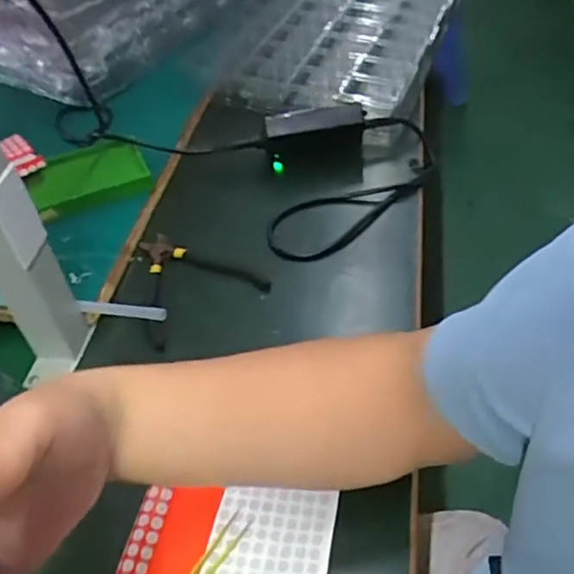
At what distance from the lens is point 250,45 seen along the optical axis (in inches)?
33.76

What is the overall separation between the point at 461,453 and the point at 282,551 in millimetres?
143

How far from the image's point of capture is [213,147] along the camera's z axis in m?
0.781

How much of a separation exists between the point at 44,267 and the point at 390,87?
0.502 meters

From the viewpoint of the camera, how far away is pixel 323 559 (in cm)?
44.1

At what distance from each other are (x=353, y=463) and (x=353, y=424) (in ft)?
0.084

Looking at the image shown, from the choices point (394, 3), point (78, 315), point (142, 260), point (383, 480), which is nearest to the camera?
point (383, 480)

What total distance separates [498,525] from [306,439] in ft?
1.268

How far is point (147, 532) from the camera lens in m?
0.447

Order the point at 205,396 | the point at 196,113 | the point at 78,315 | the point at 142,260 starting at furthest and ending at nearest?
the point at 196,113 > the point at 142,260 > the point at 78,315 > the point at 205,396

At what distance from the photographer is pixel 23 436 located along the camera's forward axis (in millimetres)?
268

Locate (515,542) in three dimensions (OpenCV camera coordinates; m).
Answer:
(0.130, 0.146, 0.368)

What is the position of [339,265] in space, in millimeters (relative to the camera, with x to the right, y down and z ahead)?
(53, -22, 642)

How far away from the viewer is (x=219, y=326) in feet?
1.932

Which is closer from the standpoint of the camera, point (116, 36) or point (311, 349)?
point (311, 349)

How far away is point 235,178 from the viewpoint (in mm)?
769

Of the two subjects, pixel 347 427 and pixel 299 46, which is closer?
pixel 347 427

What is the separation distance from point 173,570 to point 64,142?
1.896 ft

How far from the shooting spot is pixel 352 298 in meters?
0.622

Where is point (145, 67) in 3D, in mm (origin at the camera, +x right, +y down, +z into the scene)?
(-198, -307, 893)

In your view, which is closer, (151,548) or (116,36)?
(151,548)

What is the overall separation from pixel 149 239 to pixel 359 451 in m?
0.373

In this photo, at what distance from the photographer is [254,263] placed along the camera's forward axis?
2.173ft
